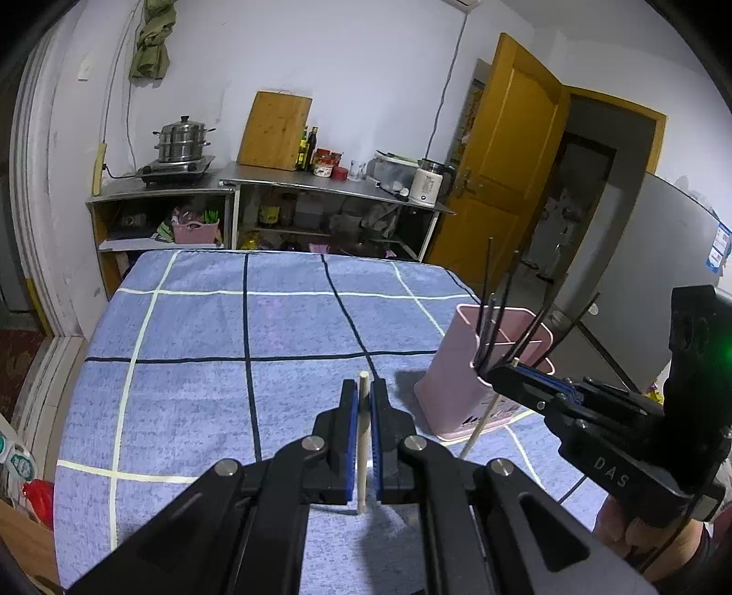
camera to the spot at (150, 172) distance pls 811 mm
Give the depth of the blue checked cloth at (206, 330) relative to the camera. 354 mm
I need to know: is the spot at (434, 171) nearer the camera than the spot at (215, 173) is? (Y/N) N
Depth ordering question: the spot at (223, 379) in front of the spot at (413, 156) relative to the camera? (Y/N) Y
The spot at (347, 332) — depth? 425 mm
